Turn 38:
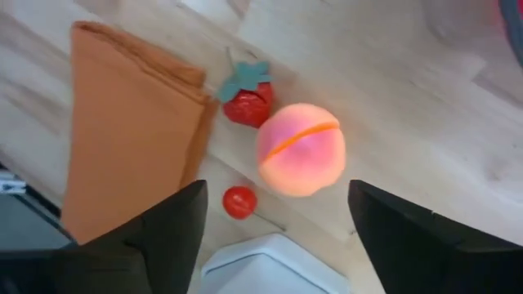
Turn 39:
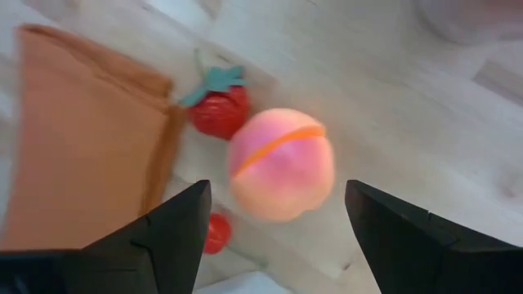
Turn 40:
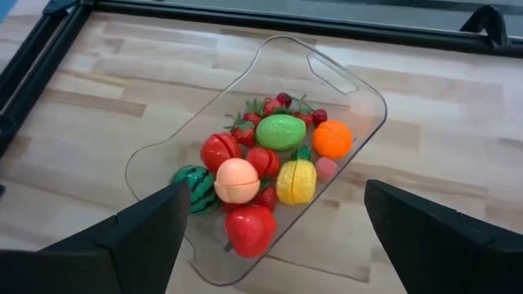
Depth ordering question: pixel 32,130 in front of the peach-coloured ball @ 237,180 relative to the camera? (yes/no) no
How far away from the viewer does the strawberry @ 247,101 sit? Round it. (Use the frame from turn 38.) 6 in
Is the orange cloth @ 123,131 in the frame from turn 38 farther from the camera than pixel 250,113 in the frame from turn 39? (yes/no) yes
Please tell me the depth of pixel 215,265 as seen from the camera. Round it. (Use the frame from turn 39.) 7 in
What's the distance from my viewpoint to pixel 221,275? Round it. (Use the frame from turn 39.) 7 in
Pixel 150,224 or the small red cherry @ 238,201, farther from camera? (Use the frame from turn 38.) the small red cherry @ 238,201
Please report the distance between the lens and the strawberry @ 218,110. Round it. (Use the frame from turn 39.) 5 in
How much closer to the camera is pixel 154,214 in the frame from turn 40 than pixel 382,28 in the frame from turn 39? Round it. 2 in
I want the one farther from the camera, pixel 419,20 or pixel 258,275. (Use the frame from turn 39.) pixel 258,275
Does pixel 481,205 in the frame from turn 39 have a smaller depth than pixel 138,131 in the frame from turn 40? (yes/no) yes
